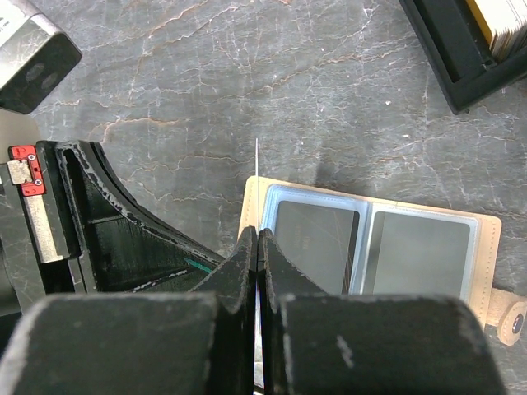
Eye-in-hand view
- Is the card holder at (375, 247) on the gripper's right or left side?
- right
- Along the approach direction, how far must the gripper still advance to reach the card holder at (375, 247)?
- 0.027 m
